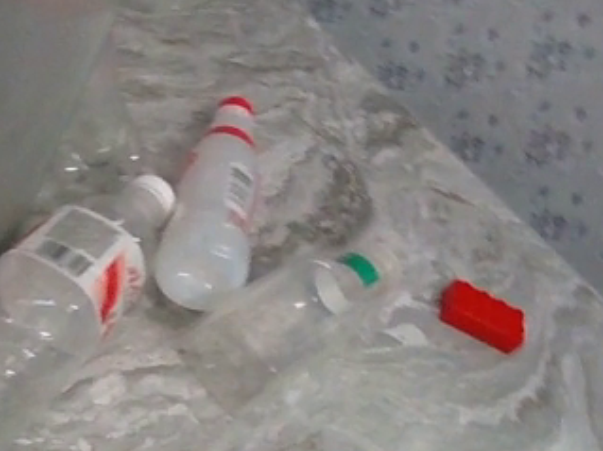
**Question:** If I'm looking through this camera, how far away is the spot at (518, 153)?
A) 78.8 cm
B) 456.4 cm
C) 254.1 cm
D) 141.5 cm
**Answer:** A

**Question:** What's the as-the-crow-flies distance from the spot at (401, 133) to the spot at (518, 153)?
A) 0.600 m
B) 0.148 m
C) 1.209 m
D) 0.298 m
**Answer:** B

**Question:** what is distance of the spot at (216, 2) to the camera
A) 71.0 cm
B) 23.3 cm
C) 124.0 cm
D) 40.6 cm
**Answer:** A

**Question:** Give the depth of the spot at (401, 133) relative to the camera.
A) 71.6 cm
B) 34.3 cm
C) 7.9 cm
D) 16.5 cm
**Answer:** A

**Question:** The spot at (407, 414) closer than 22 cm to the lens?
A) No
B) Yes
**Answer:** A

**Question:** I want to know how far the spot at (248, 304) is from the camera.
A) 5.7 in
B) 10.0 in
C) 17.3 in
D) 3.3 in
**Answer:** C

